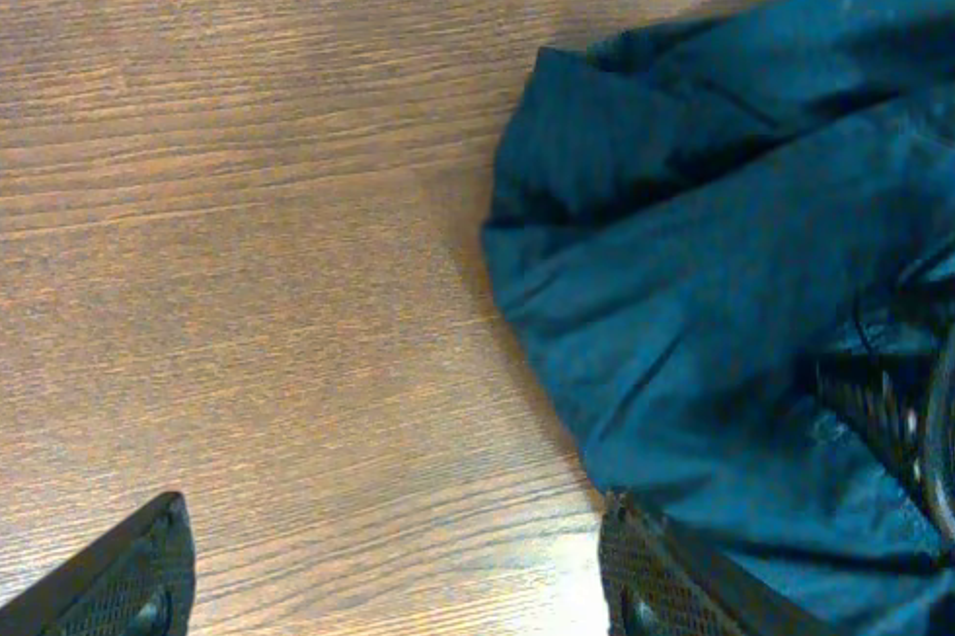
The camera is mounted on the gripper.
- Does the fabric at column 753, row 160 appear on the left or right relative to the tool tip?
- Right.
- Distance the end effector must still advance to draw level with the fabric, in centimeters? No need to be exact. Say it as you would aloud.
- Nineteen centimetres.
